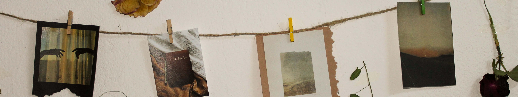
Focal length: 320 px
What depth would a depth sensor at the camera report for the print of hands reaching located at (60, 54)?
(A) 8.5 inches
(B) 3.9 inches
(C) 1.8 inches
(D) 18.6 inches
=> D
